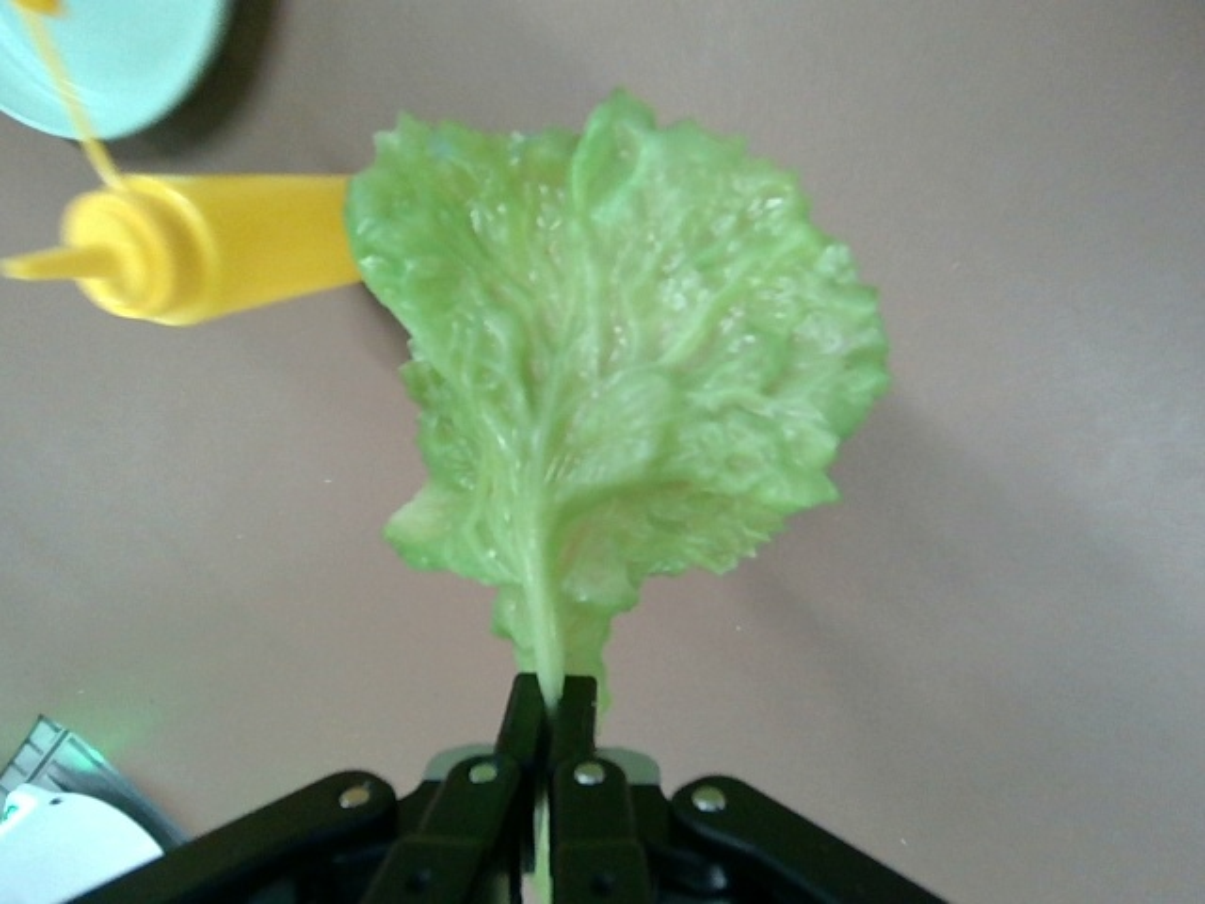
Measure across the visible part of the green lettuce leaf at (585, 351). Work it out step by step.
Real size ≈ 13.1 cm
Opposite edges: (404, 115), (742, 556)
Size in pixels = √((742 - 404)² + (556 - 115)²) = 556 px
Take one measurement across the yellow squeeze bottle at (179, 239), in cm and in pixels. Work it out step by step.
Real size ≈ 4.7 cm
Opposite edges: (179, 176), (179, 324)
Size in pixels = 324 - 176 = 148 px
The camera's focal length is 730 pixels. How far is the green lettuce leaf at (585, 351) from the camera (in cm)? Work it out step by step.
Distance from the camera = focal length × real size / size in pixels = 730 × 13.1 / 556 = 17.2 cm
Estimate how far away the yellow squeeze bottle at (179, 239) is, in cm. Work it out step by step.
Distance from the camera = focal length × real size / size in pixels = 730 × 4.7 / 148 = 23.2 cm
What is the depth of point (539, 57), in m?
0.308
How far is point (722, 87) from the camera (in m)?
0.293
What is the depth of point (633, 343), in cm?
15.8
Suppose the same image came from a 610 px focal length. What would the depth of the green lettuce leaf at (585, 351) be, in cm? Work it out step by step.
Distance from the camera = focal length × real size / size in pixels = 610 × 13.1 / 556 = 14.4 cm
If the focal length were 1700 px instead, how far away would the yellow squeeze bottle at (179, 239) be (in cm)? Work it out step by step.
Distance from the camera = focal length × real size / size in pixels = 1700 × 4.7 / 148 = 54.0 cm
